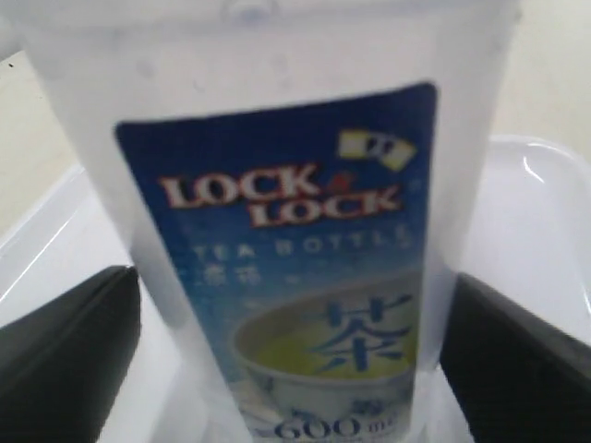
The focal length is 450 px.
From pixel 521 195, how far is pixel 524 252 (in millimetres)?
35

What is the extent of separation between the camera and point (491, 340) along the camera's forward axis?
3.46 inches

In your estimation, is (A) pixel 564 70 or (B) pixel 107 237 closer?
(B) pixel 107 237

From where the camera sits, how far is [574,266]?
0.168 meters

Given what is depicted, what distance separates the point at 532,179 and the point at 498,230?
39 mm

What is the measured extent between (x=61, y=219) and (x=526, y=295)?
0.688 feet

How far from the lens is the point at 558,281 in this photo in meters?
0.164

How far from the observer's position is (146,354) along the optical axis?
0.531 ft

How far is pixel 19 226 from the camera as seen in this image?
225 millimetres

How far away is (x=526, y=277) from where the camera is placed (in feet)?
0.546

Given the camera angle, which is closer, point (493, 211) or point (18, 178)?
point (493, 211)

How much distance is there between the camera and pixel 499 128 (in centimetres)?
24.0

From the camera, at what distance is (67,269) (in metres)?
0.200

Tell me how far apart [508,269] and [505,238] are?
17 millimetres

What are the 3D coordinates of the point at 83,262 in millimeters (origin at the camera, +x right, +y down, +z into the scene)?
(-93, 27, 203)

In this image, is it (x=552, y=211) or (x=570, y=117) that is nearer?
(x=552, y=211)

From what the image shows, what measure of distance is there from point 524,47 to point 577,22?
0.211 feet

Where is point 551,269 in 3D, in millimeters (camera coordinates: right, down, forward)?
(94, 25, 168)

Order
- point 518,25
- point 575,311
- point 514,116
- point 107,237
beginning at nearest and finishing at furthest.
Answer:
point 575,311 < point 107,237 < point 514,116 < point 518,25

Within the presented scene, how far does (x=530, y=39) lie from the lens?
1.063ft

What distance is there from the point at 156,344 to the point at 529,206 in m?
0.160

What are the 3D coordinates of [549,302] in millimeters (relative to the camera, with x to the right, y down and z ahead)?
(88, 35, 157)

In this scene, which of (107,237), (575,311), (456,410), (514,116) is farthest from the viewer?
(514,116)
